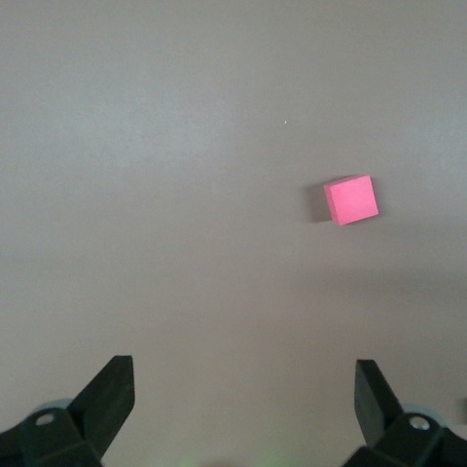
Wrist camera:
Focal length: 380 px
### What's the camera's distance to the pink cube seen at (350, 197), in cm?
54.4cm, roughly.

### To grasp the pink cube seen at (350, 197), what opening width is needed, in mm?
It's about 65mm across.

